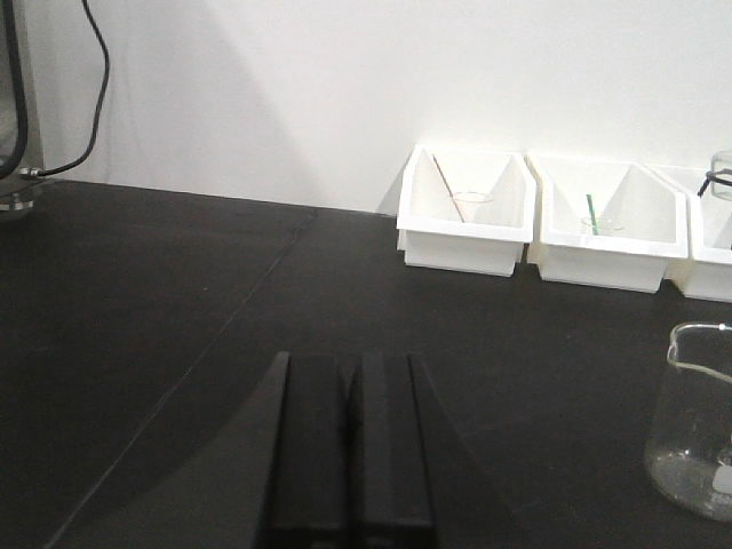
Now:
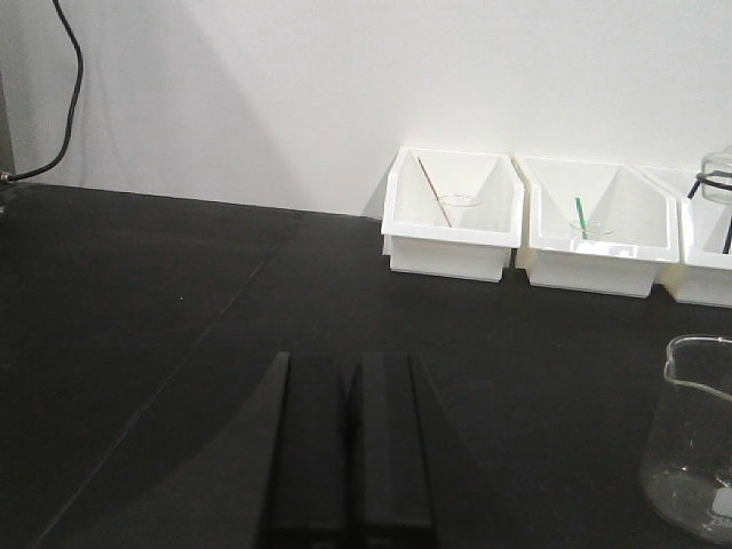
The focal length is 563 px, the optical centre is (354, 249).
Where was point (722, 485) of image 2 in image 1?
[721, 464]
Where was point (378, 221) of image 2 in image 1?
[392, 217]
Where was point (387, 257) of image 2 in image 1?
[401, 252]
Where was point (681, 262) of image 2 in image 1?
[689, 258]
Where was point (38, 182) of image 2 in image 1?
[65, 178]
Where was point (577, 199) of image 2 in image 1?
[588, 196]
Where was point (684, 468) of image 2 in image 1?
[687, 450]
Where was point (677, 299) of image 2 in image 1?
[686, 294]
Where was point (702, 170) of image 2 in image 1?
[712, 169]
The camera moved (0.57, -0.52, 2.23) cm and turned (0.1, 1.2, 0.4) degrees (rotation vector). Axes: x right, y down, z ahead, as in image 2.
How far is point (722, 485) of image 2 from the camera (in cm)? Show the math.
Same point in image 1: (721, 464)
Lens distortion: small
Corrected for the turn = (721, 464) rotated by (-0.1, -1.2, -0.4) degrees = (706, 460)
Parallax in y = 460 - 485 = -25 px
Pixels from centre = 460 - 249 = 211 px
Depth = (focal length × move down - pixels from centre × move ahead) / parallax = (563 × (-0.52) - 211 × 2.23) / (-25) = (-292.76 - 470.53) / (-25) = -763.29 / (-25) = 30.5 cm
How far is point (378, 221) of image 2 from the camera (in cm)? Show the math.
Same point in image 1: (392, 217)
Lens distortion: small
Corrected for the turn = (392, 217) rotated by (-0.1, -1.2, -0.4) degrees = (380, 218)
Parallax in y = 218 - 221 = -3 px, too small to triangulate
Estimated depth ≈ 83.8 cm
